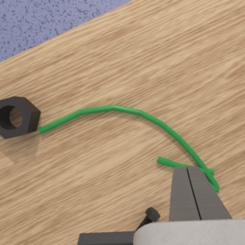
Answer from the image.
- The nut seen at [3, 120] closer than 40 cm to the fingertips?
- yep
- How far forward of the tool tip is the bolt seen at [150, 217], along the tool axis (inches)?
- ~1.3 in
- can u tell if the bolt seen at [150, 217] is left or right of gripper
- left
